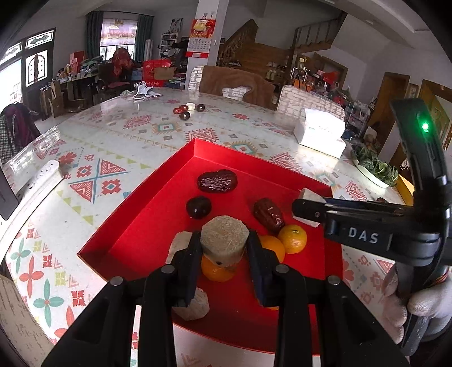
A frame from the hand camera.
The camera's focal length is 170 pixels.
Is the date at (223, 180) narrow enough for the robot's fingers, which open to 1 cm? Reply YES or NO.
NO
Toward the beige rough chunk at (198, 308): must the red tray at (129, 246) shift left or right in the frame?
right
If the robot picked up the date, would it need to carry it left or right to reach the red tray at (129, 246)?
left
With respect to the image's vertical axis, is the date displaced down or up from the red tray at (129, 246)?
up
